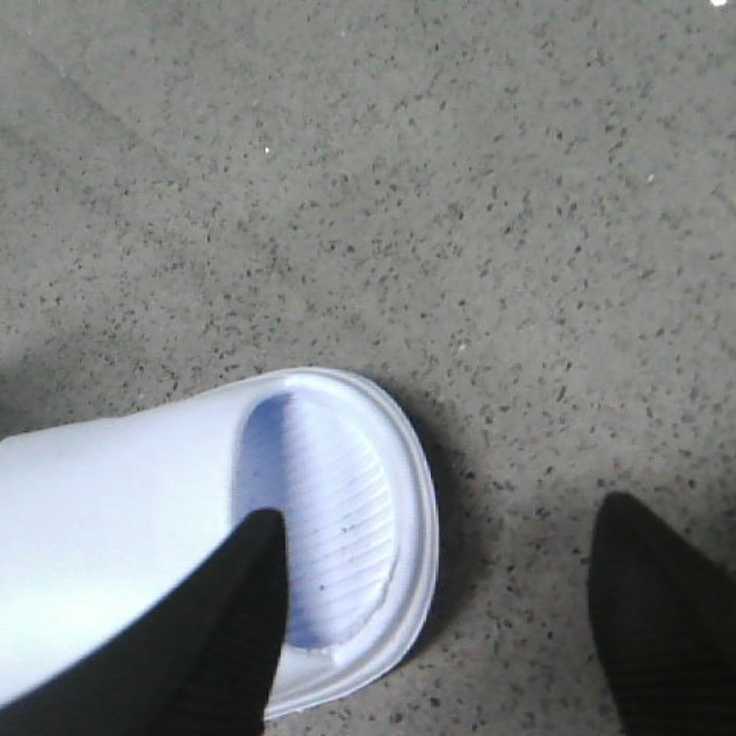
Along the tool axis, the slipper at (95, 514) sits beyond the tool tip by 3.1 in.
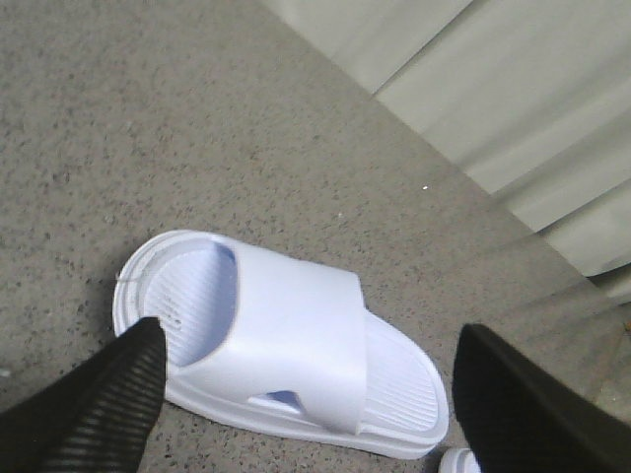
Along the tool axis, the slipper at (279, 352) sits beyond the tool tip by 3.9 in.
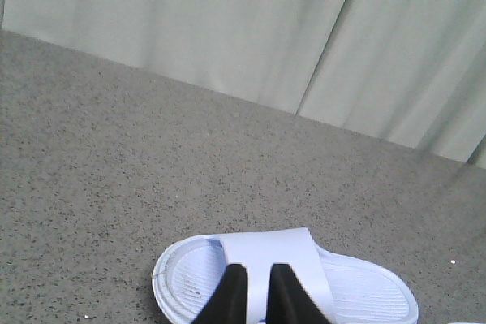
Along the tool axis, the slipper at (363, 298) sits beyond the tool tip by 7.5 in.
